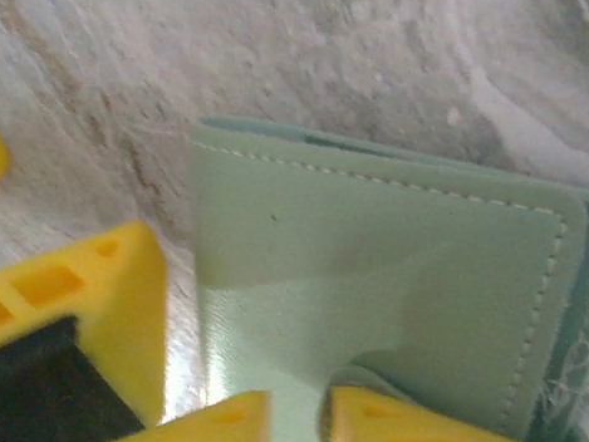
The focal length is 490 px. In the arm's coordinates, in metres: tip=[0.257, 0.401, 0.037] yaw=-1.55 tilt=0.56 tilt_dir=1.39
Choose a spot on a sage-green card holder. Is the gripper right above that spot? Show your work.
Sage-green card holder: at (460, 281)
Spot straight below the gripper: (312, 401)
Offset right in the picture ≈ 0.026 m
Offset up in the picture ≈ 0.030 m
Picture right, in the arm's axes = (cos(yaw), sin(yaw)) = (cos(-1.55), sin(-1.55)) = (0.021, -1.000)
Picture up, in the arm's axes = (-sin(yaw), cos(yaw)) = (1.000, 0.021)
Move = offset right × picture right + offset up × picture up = 0.026 × (0.021, -1.000) + 0.030 × (1.000, 0.021) = (0.031, -0.025) m
Target = tip + move = (0.257, 0.401) + (0.031, -0.025) = (0.288, 0.376) m
Length of the move = √(0.031² + (-0.025)²) = 0.040 m
Lined up (within 0.02 m)? 0.040 ≥ 0.02, so no
